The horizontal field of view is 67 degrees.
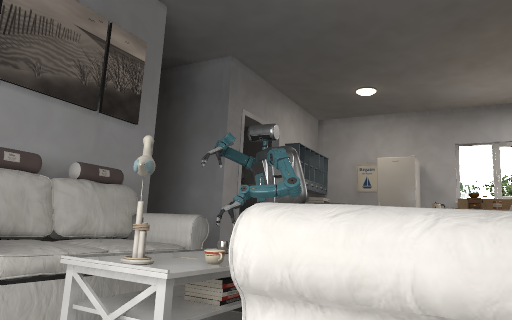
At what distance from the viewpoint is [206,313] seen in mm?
1525

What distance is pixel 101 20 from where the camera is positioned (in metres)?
3.224

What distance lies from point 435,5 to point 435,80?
2030 mm

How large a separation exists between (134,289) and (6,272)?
2.603ft

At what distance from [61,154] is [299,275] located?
8.829 feet

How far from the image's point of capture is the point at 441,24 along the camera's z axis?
4.046 m

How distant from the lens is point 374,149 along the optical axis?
23.743 ft

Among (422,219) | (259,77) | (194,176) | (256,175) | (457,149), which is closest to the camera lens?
(422,219)

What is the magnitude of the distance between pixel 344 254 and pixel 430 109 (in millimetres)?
6896

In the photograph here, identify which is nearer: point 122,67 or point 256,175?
point 256,175

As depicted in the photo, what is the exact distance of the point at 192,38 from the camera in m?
4.654

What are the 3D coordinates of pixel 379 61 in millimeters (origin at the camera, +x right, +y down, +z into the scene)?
(1610, -1284, 5008)

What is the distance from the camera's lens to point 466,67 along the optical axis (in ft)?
16.556

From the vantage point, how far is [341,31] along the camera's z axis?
14.108 feet

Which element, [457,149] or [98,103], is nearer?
[98,103]

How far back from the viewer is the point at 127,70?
11.327ft

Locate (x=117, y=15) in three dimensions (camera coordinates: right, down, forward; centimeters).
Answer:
(-123.2, -128.6, 341.8)

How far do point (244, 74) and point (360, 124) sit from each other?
10.113 feet

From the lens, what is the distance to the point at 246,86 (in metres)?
5.373

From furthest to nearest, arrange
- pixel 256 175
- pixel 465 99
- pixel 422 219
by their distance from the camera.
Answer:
pixel 465 99 > pixel 256 175 > pixel 422 219

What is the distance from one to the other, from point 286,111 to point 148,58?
3.206 metres

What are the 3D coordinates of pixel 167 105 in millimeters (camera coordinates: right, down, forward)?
(-1263, -778, 5481)

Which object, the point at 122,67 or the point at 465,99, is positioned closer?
the point at 122,67
